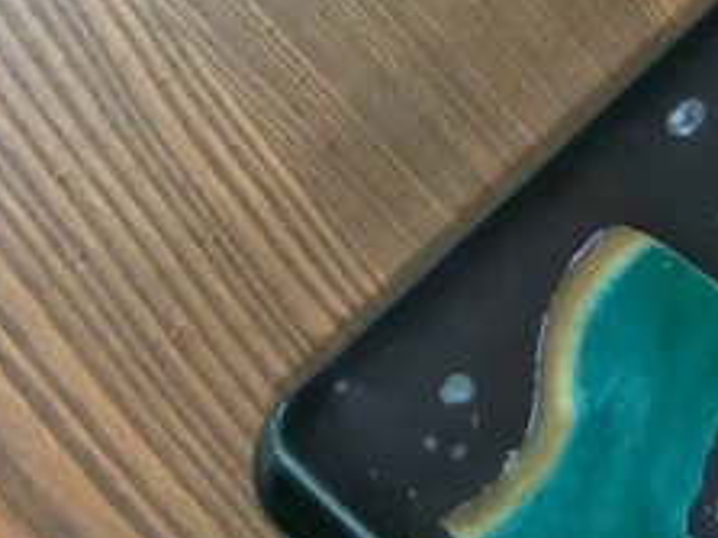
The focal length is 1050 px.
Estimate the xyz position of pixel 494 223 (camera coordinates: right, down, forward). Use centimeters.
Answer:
(4.3, -1.4, 32.3)

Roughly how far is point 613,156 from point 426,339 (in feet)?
0.270

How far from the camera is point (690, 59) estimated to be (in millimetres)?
320

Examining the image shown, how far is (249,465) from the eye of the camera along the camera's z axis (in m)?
0.329

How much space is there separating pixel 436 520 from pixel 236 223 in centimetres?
11.3

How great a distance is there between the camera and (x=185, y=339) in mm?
319

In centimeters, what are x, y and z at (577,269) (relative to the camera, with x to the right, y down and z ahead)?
(7.0, 0.0, 32.8)

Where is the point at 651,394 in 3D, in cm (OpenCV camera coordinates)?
(9.6, 4.1, 33.5)

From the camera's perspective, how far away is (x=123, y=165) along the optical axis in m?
0.308

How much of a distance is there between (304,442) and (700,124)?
0.160 meters

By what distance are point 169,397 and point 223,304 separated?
0.032 metres

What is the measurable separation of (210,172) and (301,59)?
4.2 centimetres

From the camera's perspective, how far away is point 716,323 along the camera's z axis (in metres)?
0.334

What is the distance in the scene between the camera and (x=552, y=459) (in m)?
0.335

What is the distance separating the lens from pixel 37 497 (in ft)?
1.052

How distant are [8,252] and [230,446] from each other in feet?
0.276

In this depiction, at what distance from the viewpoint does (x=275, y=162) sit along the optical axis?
314 millimetres

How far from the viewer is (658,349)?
33.3 centimetres
